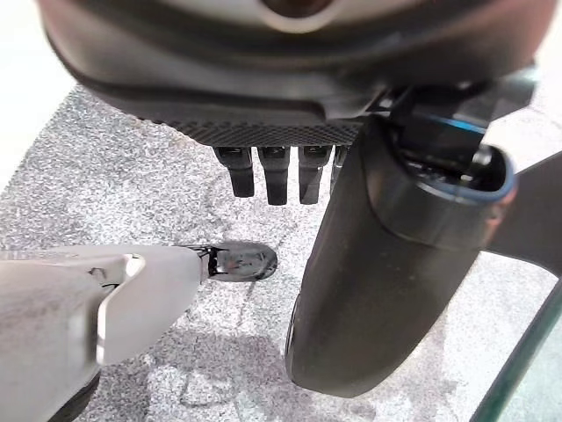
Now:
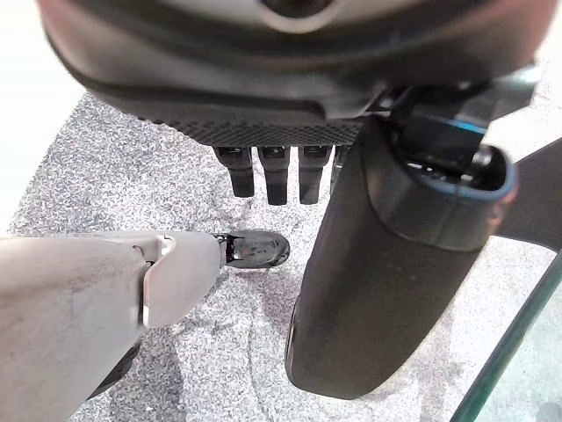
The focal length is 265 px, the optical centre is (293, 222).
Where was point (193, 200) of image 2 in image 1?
[177, 209]
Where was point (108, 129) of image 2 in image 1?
[89, 134]
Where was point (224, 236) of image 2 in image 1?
[207, 247]
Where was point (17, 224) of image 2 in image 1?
out of view
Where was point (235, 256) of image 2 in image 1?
[219, 269]
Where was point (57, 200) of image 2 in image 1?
[33, 206]
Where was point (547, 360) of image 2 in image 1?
[540, 379]
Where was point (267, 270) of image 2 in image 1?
[253, 283]
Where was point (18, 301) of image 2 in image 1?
out of view
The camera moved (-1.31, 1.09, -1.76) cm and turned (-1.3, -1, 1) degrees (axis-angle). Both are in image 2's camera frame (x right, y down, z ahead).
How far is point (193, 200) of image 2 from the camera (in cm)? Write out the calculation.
Same point in image 1: (177, 209)
Lens distortion: small
Without the rotation = (177, 209) rotated by (1.3, 1, -1) degrees = (182, 205)
Parallax in x = 182 - 193 = -11 px
Pixels from centre = 182 - 293 = -111 px
Depth = (focal length * move right - pixels from centre * move ahead) / parallax = (265 * (-1.31) - (-111) * (-1.76)) / (-11) = (-347.15 - 195.36) / (-11) = -542.51 / (-11) = 49.3 cm
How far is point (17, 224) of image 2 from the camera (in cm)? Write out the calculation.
Same point in image 1: out of view, so can't triangulate
Depth by eye ≈ 44.4 cm
